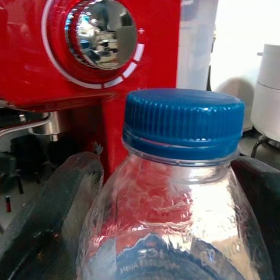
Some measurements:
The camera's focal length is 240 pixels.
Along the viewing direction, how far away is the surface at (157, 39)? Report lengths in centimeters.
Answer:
approx. 18.3 centimeters
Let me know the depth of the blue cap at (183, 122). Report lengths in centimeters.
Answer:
approx. 5.8 centimeters
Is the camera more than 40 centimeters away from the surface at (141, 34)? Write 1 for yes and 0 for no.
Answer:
0
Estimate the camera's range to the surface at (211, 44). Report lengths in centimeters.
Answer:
approx. 26.3 centimeters
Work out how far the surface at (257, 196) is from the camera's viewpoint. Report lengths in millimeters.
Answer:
approx. 76 millimeters
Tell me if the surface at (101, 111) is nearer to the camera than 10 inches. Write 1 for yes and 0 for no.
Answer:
1
